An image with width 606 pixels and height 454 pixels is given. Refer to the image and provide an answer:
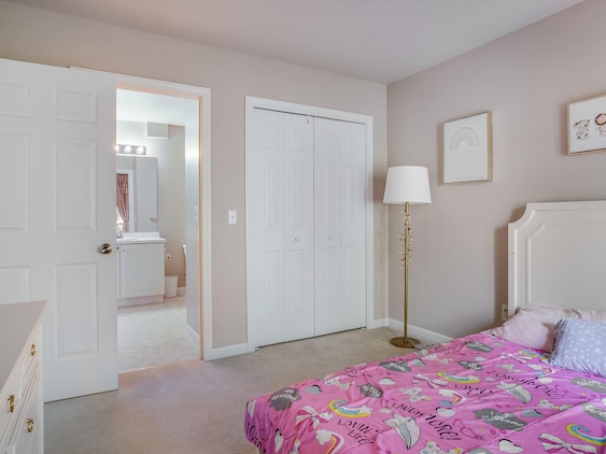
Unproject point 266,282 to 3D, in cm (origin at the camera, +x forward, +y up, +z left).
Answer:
(327, -50, 33)

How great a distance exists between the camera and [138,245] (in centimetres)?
488

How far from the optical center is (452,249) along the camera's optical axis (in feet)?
10.3

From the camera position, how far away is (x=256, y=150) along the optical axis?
3189 millimetres

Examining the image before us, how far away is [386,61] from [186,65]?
5.59 feet

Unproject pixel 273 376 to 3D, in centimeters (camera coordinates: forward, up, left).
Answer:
(267, -109, 21)

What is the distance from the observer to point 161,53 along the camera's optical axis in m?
2.77

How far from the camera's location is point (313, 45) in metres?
2.92

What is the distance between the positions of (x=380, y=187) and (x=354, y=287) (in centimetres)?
108

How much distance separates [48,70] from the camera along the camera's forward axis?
2281 millimetres

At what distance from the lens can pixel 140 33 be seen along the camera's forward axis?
2.69m

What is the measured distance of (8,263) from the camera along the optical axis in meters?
2.20

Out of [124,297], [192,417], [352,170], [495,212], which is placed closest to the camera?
[192,417]

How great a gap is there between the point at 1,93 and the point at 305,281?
2581 millimetres

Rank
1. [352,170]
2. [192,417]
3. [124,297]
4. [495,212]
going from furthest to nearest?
1. [124,297]
2. [352,170]
3. [495,212]
4. [192,417]

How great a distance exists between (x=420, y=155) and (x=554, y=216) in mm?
1369

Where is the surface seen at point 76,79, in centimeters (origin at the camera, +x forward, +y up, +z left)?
(235, 95, 145)

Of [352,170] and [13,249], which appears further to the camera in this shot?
[352,170]

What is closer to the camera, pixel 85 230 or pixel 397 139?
pixel 85 230

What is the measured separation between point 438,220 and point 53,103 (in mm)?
3044

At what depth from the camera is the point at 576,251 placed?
2262 millimetres

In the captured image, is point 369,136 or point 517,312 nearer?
point 517,312

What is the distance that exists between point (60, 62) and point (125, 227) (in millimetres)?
3325
